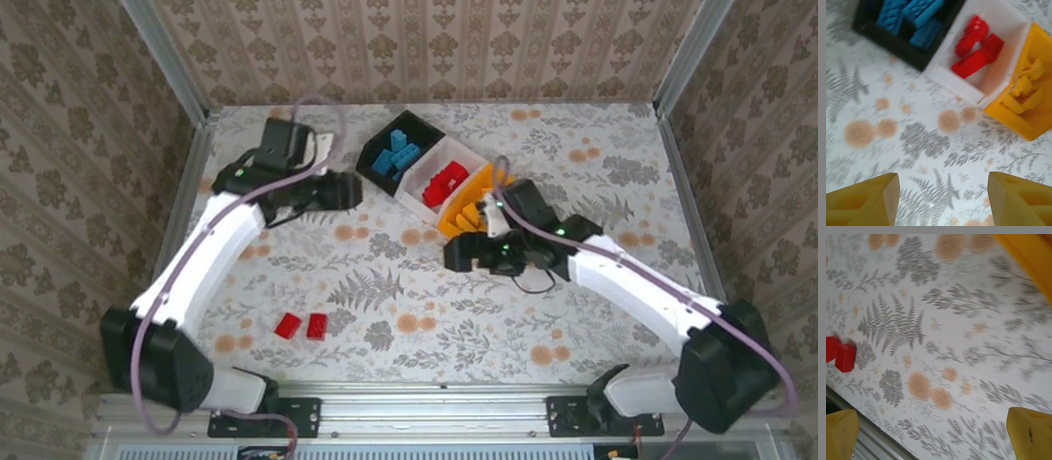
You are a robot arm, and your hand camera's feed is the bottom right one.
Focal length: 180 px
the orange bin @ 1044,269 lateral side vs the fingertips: right
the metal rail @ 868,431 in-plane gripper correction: 12.1 cm to the left, 22.8 cm down
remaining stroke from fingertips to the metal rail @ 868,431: 18.3 cm
